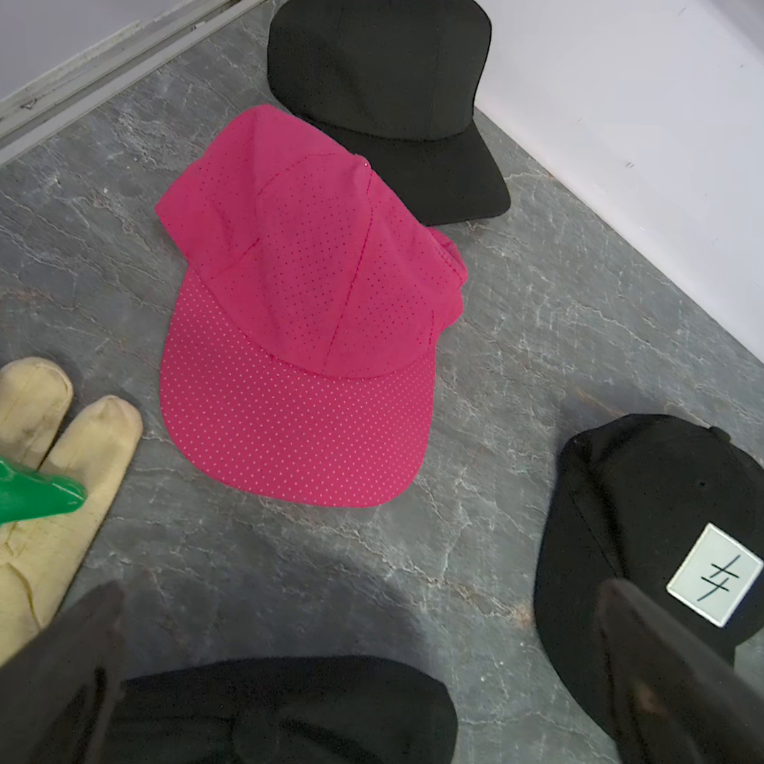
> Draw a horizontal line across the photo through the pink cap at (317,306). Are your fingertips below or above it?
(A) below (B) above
A
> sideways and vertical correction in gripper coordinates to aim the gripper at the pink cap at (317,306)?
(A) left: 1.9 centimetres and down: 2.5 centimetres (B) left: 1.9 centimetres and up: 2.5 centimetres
A
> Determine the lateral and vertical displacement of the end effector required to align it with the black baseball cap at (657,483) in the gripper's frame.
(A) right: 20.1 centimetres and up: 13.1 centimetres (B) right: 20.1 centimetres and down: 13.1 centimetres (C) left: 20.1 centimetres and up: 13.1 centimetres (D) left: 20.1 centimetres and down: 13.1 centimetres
B
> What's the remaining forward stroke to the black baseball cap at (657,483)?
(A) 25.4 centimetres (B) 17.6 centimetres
B
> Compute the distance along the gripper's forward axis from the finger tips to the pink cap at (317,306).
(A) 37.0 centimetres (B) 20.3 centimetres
B
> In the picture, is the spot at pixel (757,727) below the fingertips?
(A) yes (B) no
A
